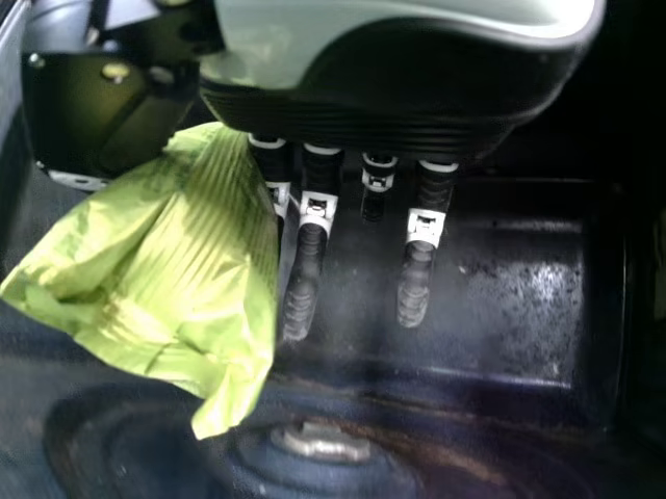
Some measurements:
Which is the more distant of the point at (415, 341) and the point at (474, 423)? The point at (415, 341) is the farther one.
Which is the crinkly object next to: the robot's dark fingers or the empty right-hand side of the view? It is next to the robot's dark fingers.
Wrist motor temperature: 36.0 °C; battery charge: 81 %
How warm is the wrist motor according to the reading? 36.0 °C
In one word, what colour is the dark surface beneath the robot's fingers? Black
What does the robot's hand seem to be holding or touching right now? a crinkled yellow-green packet
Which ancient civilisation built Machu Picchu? the Inca
